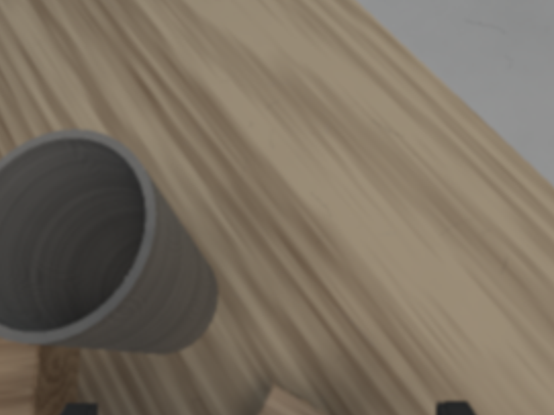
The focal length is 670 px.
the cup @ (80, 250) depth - 26.5cm
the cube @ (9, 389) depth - 25.8cm
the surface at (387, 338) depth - 27.2cm
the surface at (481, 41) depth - 30.5cm
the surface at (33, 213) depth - 23.5cm
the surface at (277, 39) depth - 32.7cm
